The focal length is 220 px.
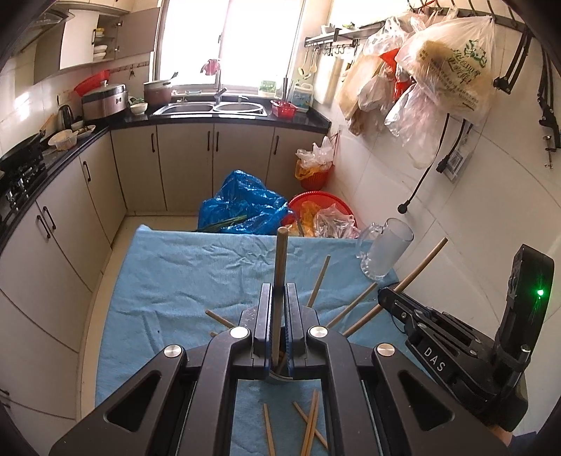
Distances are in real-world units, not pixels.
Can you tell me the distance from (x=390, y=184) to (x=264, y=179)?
89.5 centimetres

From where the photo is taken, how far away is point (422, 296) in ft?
1.83

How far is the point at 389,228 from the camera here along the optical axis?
0.44 m

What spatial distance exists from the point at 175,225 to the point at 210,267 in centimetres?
118.7

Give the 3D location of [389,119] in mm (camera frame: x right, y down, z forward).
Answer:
(329, -343, 517)

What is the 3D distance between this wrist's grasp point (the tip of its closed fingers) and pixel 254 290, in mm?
320

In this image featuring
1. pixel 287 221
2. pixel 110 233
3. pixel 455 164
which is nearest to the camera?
pixel 455 164

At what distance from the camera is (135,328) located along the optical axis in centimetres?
31.1

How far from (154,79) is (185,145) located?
84.2cm

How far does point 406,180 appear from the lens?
64.5 cm

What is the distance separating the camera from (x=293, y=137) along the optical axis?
1.25 m

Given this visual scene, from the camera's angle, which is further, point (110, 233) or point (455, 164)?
point (110, 233)

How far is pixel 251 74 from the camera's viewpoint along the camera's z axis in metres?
1.39

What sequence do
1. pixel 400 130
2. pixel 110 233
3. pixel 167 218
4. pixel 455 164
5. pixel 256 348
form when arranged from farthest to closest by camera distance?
pixel 167 218
pixel 110 233
pixel 400 130
pixel 455 164
pixel 256 348

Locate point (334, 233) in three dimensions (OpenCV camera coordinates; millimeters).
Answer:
(232, -1, 880)

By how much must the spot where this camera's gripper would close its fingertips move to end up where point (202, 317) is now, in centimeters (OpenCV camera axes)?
(-14.4, 12.3, 23.7)

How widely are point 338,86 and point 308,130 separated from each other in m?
0.36

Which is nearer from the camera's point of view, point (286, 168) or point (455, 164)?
point (455, 164)

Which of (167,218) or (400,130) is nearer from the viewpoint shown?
(400,130)

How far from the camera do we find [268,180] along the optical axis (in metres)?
1.45

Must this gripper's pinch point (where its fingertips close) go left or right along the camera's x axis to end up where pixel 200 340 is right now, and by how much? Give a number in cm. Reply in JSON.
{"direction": "left", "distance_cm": 14.1}

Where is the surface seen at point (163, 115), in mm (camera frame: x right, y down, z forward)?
(-718, -734, 1049)

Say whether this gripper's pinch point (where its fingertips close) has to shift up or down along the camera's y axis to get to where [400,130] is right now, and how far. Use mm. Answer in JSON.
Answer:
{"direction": "up", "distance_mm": 336}

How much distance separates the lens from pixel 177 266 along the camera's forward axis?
0.44m

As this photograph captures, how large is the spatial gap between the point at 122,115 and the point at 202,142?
2.178ft

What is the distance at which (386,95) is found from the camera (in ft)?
2.02

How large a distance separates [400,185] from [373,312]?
644 mm
